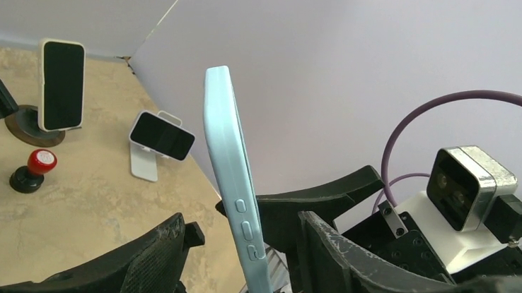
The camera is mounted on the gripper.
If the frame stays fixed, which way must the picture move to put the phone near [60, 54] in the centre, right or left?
right
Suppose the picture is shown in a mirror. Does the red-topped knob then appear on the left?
no
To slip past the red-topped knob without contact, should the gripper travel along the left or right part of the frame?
right
